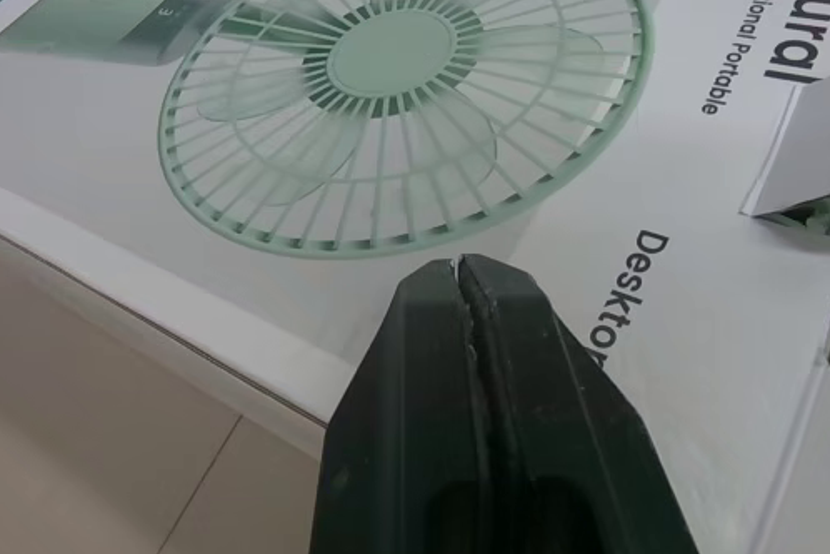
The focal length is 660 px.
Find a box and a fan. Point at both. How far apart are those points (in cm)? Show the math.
Box: pixel (280, 90), depth ≈ 14.2 cm
Fan: pixel (420, 77), depth ≈ 13.4 cm
Gap in the image plane ≈ 3.0 cm
Depth gap = 14.2 − 13.4 = 0.8 cm
Distance = √(gap in the image plane² + depth gap²) = √(3.0² + 0.8²) = 3.1 cm
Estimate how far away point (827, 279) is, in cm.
9.0
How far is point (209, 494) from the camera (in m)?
0.179
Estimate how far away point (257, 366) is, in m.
0.103
